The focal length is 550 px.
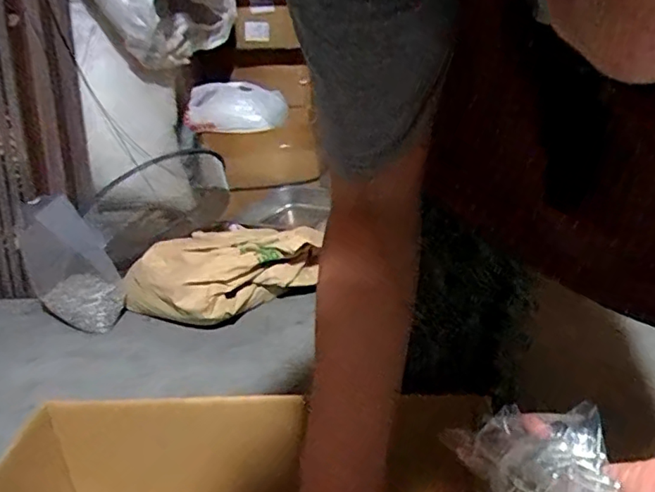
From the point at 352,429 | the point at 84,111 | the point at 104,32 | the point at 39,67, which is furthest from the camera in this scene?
the point at 104,32

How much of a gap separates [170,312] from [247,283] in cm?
17.9

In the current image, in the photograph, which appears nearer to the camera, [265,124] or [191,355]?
[191,355]

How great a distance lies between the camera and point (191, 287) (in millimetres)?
1178

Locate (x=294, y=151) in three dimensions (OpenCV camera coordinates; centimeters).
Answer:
(-10.9, -30.9, 179.8)

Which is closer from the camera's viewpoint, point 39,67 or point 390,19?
point 390,19

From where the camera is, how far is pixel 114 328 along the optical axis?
1250mm

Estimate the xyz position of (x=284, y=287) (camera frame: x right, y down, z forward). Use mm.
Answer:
(-101, 98, 1305)

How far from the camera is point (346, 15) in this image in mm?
280

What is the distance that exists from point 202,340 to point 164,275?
0.169m

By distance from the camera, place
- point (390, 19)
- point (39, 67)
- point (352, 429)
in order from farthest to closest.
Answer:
point (39, 67)
point (352, 429)
point (390, 19)

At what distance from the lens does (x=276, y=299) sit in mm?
1306

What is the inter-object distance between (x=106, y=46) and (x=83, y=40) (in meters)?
0.128

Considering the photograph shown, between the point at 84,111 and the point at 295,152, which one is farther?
the point at 295,152

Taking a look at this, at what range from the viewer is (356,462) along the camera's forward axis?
15.24 inches

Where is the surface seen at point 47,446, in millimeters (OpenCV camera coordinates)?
(-329, 236, 648)

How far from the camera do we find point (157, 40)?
1.513 meters

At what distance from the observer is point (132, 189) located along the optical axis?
4.608 ft

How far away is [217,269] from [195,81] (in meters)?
0.913

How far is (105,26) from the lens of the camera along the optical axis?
166.1 centimetres

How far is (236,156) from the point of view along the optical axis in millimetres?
1674

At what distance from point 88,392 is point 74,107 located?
2.579 ft

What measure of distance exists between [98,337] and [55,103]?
0.627 m
